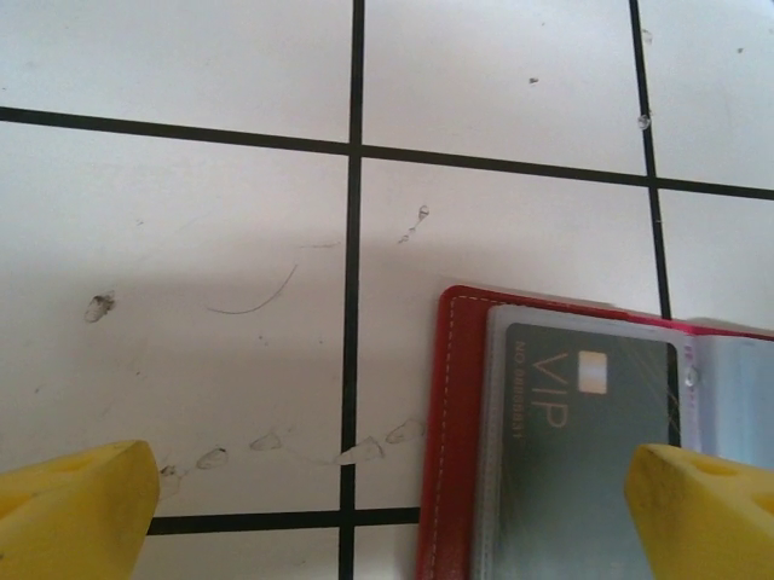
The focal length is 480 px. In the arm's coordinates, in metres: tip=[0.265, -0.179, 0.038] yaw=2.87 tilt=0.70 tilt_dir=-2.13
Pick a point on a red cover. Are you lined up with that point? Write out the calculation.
Red cover: at (461, 331)
Going straight down, the gripper lands at: (362, 449)
Offset right in the image ~ 0.025 m
Offset up in the image ~ 0.030 m
Image right, in the arm's axes = (cos(yaw), sin(yaw)) = (cos(2.87), sin(2.87)) = (-0.963, 0.268)
Image up, in the arm's axes = (-sin(yaw), cos(yaw)) = (-0.268, -0.963)
Move = offset right * image right + offset up * image up = 0.025 * (-0.963, 0.268) + 0.030 * (-0.268, -0.963) = (-0.032, -0.022) m
Target = tip + move = (0.265, -0.179) + (-0.032, -0.022) = (0.233, -0.201) m
Distance to move = sqrt((-0.032)**2 + (-0.022)**2) = 0.039 m
Lined up (within 0.02 m)? 0.039 >= 0.02, so no
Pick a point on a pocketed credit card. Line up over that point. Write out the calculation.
Pocketed credit card: at (587, 393)
Going straight down, the gripper lands at: (362, 449)
Offset right in the image ~ 0.058 m
Offset up in the image ~ 0.014 m
Image right, in the arm's axes = (cos(yaw), sin(yaw)) = (cos(2.87), sin(2.87)) = (-0.963, 0.268)
Image up, in the arm's axes = (-sin(yaw), cos(yaw)) = (-0.268, -0.963)
Move = offset right * image right + offset up * image up = 0.058 * (-0.963, 0.268) + 0.014 * (-0.268, -0.963) = (-0.060, 0.002) m
Target = tip + move = (0.265, -0.179) + (-0.060, 0.002) = (0.205, -0.177) m
Distance to move = sqrt((-0.060)**2 + 0.002**2) = 0.060 m
Lined up before moving (within 0.02 m)? 0.060 >= 0.02, so no
